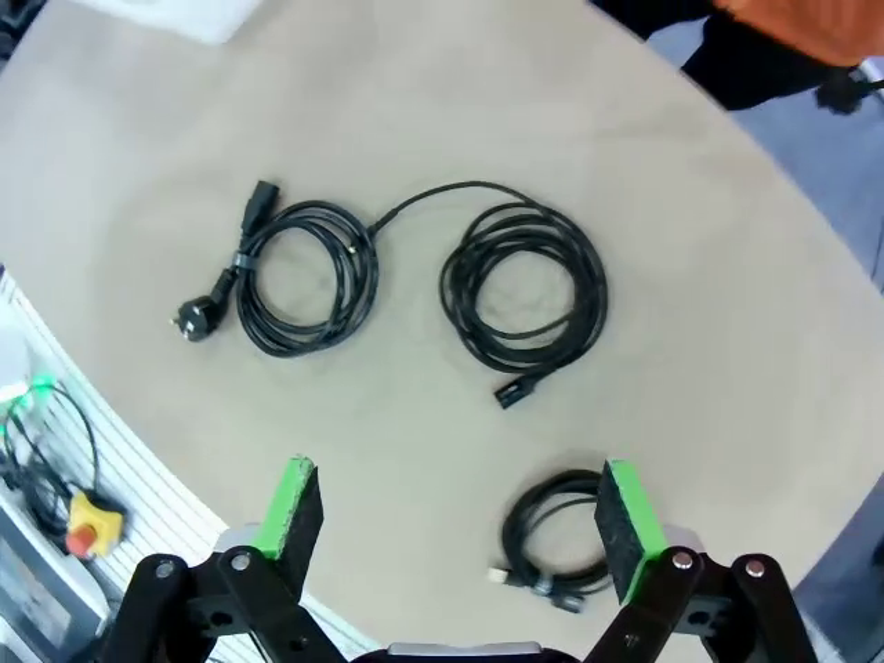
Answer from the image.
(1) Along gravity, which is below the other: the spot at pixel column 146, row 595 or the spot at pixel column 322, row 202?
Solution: spot at pixel column 322, row 202
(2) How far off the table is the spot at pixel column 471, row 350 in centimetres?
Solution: 2
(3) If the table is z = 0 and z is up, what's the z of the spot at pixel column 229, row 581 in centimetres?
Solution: 33
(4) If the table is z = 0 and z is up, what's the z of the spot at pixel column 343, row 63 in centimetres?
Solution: 0
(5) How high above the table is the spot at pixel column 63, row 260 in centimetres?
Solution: 0
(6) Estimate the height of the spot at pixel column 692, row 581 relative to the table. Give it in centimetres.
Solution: 32
